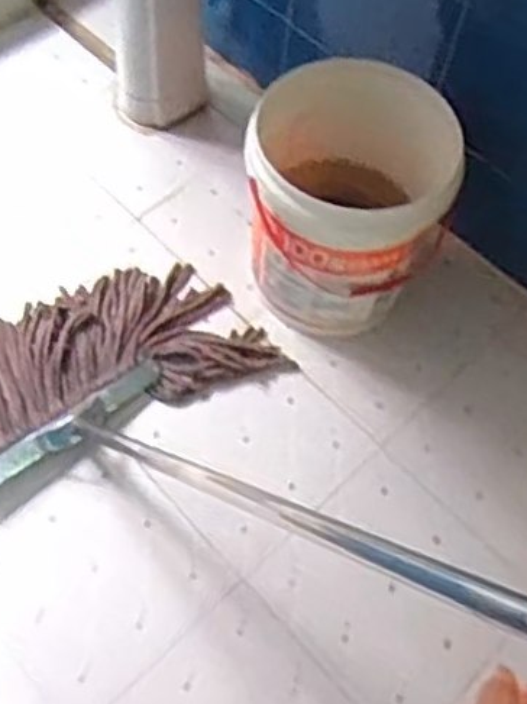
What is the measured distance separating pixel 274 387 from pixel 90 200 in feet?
1.741

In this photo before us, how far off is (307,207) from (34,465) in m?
0.580

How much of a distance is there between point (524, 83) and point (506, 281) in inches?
15.24

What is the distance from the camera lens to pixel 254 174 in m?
1.259

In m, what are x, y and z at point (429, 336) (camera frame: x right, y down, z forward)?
(0.283, -0.030, 1.547)

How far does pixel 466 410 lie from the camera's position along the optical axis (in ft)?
4.899

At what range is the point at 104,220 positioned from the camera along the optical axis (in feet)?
5.422

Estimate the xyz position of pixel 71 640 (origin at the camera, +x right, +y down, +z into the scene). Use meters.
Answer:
(-0.269, 0.398, 1.271)

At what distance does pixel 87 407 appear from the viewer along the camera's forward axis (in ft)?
4.565

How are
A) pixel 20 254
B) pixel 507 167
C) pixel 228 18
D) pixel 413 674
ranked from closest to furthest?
pixel 413 674, pixel 507 167, pixel 20 254, pixel 228 18

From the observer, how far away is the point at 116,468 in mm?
1405

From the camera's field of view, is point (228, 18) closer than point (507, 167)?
No

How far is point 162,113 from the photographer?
1737 millimetres

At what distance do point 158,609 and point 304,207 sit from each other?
60.6 cm

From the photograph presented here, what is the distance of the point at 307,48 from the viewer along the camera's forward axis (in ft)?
5.425

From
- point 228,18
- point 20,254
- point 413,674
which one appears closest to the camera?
point 413,674

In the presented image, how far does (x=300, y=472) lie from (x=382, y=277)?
333mm

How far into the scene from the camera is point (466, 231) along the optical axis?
5.139 feet

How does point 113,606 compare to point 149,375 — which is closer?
point 113,606

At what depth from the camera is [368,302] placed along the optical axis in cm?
143.2

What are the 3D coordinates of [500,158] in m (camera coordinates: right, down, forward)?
(0.380, -0.312, 1.421)

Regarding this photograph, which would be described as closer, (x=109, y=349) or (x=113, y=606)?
(x=113, y=606)

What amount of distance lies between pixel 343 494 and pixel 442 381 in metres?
0.264
